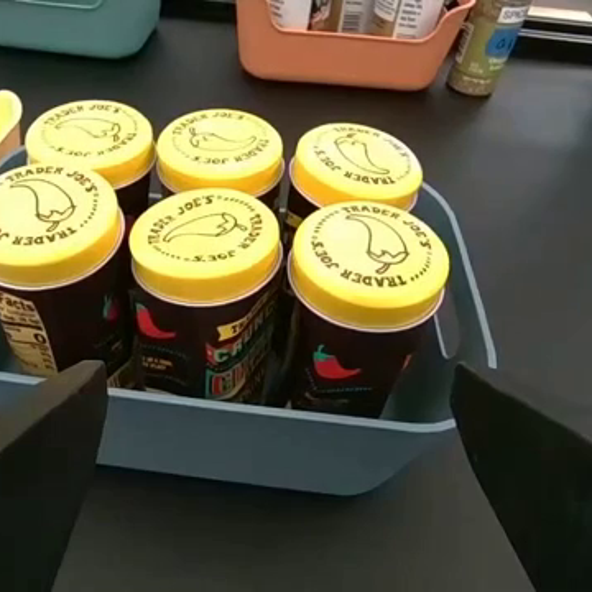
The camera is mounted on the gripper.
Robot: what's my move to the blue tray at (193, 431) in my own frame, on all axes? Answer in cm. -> left: 2.3 cm, down: 4.7 cm and forward: 5.7 cm
